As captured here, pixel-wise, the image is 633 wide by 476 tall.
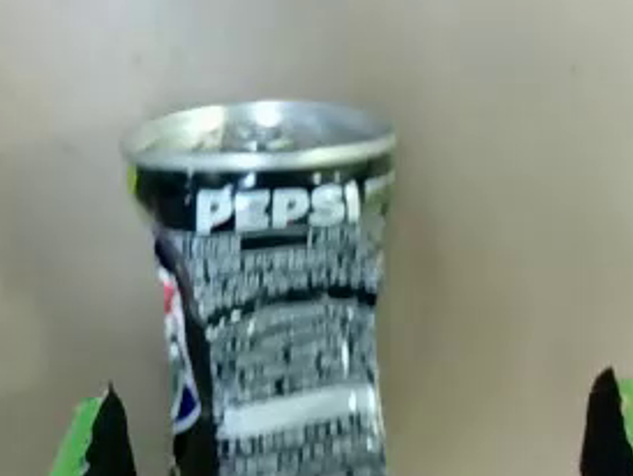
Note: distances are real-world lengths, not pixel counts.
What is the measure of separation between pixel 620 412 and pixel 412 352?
0.257 feet

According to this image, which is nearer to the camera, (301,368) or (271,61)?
(301,368)

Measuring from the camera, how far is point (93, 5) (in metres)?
0.17

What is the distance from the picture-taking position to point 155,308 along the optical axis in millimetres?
187

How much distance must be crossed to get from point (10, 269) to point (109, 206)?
0.03 m

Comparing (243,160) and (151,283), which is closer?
(243,160)

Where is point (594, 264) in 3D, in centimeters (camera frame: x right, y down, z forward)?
(6.6, 0.7, 19.2)

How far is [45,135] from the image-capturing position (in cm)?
17.3

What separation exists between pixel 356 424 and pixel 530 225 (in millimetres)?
63

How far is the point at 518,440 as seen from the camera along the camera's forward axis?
205 mm

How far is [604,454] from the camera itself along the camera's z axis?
12.5cm

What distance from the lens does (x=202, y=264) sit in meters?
0.14

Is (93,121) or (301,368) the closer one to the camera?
(301,368)

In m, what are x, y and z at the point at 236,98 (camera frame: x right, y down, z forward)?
(-0.016, -0.029, 0.174)

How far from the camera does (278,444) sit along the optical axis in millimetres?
155

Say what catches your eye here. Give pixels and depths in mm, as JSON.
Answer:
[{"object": "dark can", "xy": [271, 359], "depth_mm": 150}]

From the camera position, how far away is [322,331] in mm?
149
